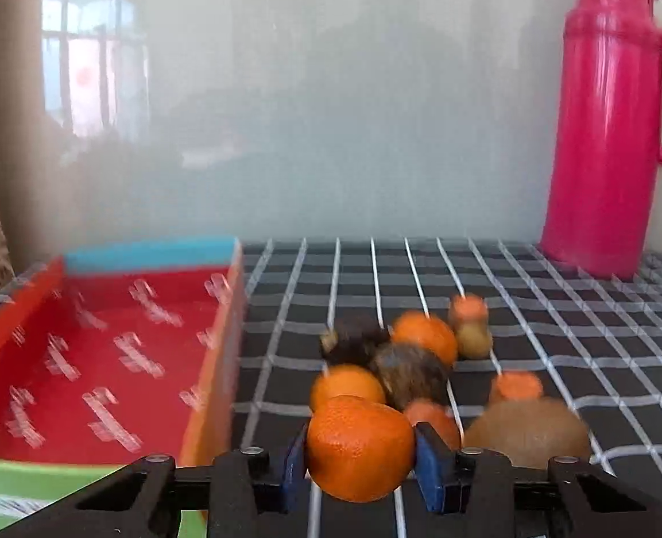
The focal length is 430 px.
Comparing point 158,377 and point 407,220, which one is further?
point 407,220

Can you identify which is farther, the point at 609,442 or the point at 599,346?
the point at 599,346

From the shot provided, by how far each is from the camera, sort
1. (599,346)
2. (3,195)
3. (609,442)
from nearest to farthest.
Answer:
1. (609,442)
2. (599,346)
3. (3,195)

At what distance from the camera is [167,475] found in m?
0.082

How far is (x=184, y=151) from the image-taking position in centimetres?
51.1

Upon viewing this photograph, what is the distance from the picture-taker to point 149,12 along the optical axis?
0.444 metres

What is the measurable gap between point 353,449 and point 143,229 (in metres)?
0.520

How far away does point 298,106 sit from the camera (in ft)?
1.608

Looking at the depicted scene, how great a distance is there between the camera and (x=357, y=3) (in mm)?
441

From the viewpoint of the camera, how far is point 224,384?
0.698 ft

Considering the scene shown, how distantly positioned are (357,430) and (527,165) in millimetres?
490

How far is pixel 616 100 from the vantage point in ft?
1.178

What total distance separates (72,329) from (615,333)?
18.35 inches

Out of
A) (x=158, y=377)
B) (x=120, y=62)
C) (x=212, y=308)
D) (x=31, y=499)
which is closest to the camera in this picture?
(x=31, y=499)

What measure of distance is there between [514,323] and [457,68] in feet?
1.051

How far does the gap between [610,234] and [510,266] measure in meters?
0.126

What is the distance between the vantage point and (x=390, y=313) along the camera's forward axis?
345mm

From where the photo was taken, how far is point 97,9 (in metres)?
0.438

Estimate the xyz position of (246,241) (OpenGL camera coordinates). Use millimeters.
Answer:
(-110, 37, -549)

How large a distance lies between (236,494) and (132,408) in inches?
7.57

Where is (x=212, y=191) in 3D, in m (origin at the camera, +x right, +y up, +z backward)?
(-0.151, 0.101, -0.529)

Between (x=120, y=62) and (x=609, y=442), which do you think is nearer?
(x=609, y=442)

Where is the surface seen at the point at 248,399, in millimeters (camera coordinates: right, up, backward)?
(-50, -77, -246)
